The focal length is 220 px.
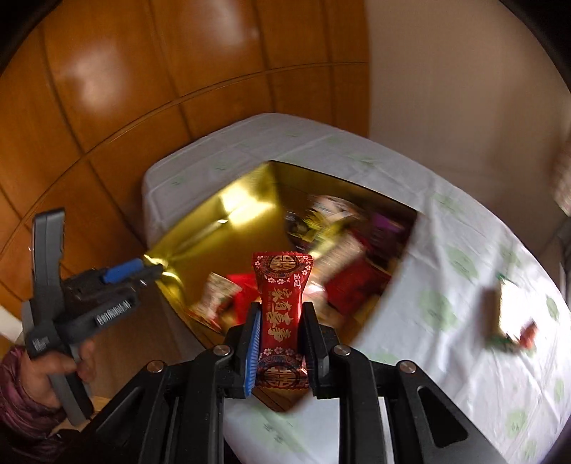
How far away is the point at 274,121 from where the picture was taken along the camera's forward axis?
642mm

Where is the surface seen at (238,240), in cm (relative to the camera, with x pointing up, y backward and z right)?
(1.3, -32.3, -6.2)

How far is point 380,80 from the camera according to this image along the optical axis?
94.7 cm

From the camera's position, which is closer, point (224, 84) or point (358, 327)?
point (358, 327)

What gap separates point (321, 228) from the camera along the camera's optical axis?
0.908ft

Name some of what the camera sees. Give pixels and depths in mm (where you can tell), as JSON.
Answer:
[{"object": "red snack packet", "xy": [280, 282], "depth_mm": 115}, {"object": "biscuit pack", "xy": [509, 307]}, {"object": "small red packet", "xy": [528, 332]}, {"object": "gold tin", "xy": [221, 246], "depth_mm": 321}]

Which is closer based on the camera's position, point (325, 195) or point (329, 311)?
point (329, 311)

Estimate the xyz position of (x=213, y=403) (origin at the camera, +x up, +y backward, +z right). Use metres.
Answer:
(-0.046, -0.051, -0.020)

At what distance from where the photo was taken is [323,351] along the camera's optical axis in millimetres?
77

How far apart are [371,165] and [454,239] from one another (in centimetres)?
22.2

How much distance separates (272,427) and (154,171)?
2.273 ft

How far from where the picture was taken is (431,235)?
0.27 meters

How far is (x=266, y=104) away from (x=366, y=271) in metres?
0.86

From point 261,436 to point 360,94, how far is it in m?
1.50

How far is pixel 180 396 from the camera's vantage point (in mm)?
63

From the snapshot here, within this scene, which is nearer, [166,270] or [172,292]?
[172,292]

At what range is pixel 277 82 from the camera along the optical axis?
0.74 m

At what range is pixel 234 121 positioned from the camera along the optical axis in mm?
757
